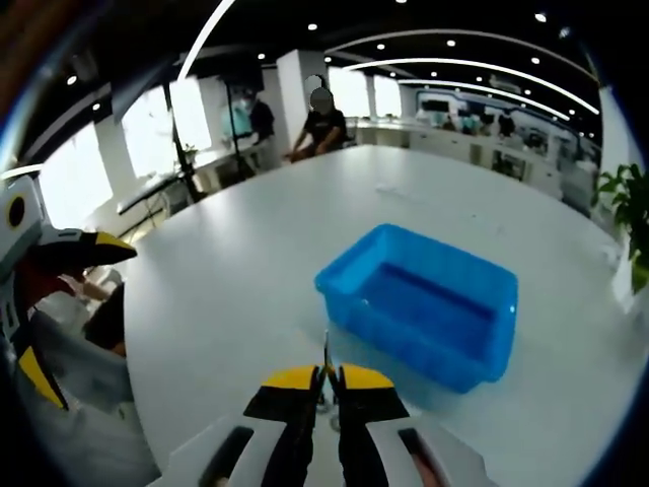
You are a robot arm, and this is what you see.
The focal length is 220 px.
> In this picture, how far from the camera is the surface at (432, 171)? Roughly is fine.
Approx. 58 cm.
> Given the surface at (379, 138) and the surface at (431, 300), return the one farther from the camera.
The surface at (379, 138).
> How far off is the surface at (414, 107) from whoever took this picture? Roughly is fine.
Approx. 431 cm.
> Depth to the surface at (161, 170), please. Roughly is fine.
Approx. 55 cm.
> Which is nearer in depth, the surface at (453, 153) or the surface at (190, 392)?
The surface at (190, 392).
